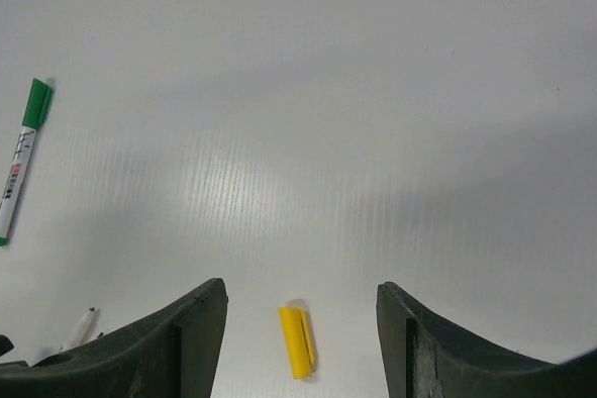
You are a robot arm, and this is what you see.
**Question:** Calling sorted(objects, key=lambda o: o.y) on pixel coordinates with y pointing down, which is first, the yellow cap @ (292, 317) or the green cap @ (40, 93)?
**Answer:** The green cap.

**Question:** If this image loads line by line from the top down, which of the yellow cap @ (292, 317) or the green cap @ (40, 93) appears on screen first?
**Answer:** The green cap.

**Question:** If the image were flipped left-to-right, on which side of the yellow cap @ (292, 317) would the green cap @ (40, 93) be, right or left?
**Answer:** Right.

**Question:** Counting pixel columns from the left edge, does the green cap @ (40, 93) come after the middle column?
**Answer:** No.

